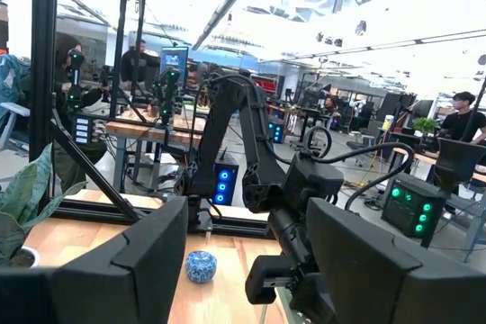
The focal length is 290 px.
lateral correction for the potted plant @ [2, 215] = left
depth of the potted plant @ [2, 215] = 36 centimetres
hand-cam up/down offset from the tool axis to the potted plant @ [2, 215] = 13 centimetres down
